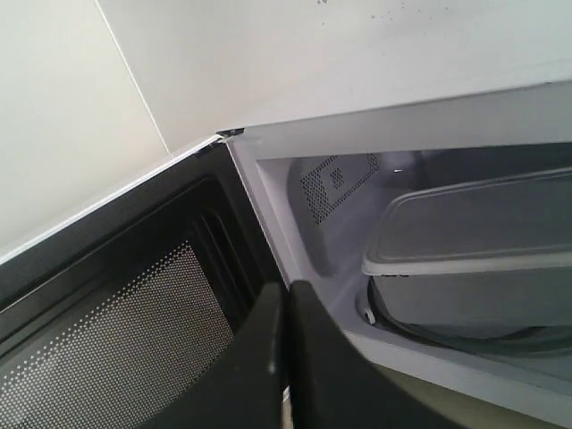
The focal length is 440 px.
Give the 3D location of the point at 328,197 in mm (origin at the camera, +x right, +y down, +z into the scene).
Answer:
(47, 2, 476)

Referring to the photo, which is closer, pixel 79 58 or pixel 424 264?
pixel 424 264

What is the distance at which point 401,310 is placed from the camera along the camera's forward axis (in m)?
0.360

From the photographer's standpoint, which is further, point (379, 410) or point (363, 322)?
point (363, 322)

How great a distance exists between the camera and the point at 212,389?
6.9 centimetres

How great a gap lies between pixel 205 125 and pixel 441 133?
62.1cm

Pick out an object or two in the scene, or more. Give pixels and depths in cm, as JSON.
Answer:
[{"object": "container", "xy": [474, 224], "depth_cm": 35.3}]

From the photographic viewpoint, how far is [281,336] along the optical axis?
99mm

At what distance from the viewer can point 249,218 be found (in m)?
0.419

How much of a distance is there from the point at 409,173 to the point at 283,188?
216 mm

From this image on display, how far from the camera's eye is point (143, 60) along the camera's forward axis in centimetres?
83.3

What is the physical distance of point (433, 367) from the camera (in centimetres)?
34.5

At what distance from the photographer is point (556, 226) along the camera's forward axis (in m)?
0.313

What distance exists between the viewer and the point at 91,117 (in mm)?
805

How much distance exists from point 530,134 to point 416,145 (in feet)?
0.197

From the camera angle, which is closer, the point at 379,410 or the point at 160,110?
the point at 379,410

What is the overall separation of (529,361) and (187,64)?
661 millimetres

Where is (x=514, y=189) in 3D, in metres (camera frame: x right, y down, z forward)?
(0.198, -0.005, 0.384)
